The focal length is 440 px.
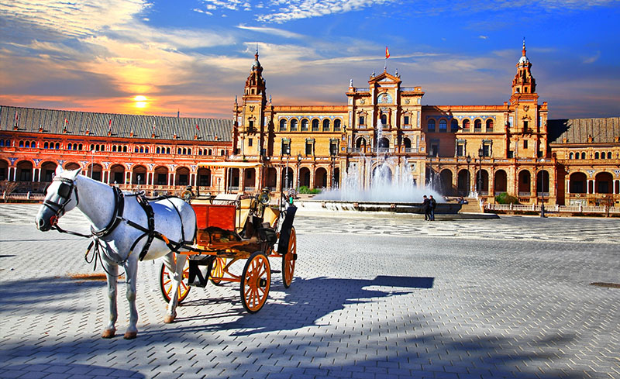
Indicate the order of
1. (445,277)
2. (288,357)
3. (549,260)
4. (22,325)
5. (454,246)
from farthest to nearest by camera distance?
(454,246), (549,260), (445,277), (22,325), (288,357)

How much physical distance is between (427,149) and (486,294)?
6491cm

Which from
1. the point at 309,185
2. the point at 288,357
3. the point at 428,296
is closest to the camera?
the point at 288,357

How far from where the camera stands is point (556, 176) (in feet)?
209

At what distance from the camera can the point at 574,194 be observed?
208 feet

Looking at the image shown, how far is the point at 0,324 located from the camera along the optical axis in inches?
236

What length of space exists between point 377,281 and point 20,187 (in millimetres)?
68379

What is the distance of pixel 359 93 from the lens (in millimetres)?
67500

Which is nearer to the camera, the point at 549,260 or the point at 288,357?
the point at 288,357

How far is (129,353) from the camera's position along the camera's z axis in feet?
16.9

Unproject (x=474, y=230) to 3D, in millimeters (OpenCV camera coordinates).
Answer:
(8654, 2158, 23156)

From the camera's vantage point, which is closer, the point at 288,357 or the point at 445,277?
the point at 288,357

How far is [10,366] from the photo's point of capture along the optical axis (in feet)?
15.2

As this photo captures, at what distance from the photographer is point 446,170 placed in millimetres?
66000

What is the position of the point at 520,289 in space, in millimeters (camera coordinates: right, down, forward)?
(4275, 2031, 8953)

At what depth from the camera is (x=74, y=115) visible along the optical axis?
76500 mm

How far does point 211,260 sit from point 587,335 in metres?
5.65

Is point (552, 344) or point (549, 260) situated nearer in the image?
point (552, 344)

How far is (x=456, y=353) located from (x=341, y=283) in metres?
4.08

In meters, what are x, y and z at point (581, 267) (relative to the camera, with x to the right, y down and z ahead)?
(7.31, 2.11, 11.86)

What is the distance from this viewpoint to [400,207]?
30969mm

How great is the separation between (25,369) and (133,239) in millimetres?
1847

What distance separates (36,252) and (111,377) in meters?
9.43
